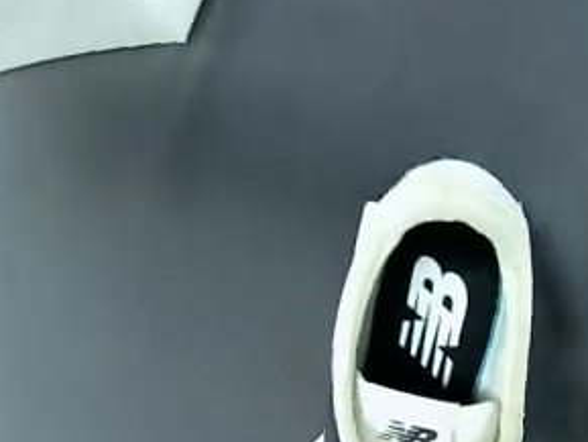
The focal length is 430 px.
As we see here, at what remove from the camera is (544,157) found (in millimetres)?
217

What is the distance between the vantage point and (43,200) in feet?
1.022

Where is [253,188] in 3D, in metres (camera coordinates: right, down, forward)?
(-0.025, -0.020, 0.260)

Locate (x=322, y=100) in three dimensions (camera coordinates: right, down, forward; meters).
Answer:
(0.015, -0.074, 0.255)

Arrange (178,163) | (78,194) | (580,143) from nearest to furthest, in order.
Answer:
(580,143) → (178,163) → (78,194)

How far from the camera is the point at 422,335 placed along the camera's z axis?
0.622 feet

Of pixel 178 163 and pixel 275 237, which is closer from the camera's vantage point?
pixel 275 237

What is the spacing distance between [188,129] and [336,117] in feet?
0.322

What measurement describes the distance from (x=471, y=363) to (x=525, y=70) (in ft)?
0.590

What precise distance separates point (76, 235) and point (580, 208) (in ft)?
1.118

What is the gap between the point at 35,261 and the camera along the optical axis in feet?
1.015

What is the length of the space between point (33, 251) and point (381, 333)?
0.945 ft

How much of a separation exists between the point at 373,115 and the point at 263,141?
6.7 centimetres

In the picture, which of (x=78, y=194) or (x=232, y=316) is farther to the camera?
(x=78, y=194)

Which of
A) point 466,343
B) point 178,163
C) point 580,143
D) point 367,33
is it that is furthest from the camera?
point 178,163

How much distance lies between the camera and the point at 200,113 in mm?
276

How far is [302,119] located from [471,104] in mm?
99

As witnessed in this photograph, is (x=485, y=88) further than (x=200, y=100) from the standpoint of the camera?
No

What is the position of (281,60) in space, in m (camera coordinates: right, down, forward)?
(-0.012, -0.105, 0.265)

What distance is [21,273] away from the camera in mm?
314

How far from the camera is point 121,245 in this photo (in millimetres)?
284

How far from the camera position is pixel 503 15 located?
0.232 m

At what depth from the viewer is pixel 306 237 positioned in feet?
0.815
